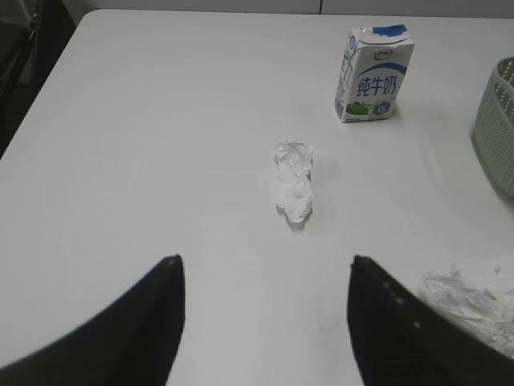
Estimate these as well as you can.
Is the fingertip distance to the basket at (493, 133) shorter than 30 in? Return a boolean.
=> True
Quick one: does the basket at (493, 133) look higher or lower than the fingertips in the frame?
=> Higher
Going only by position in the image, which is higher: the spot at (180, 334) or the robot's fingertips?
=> The robot's fingertips
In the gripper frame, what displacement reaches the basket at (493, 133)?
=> Right by 9.6 in, down by 1.2 in, forward by 12.1 in
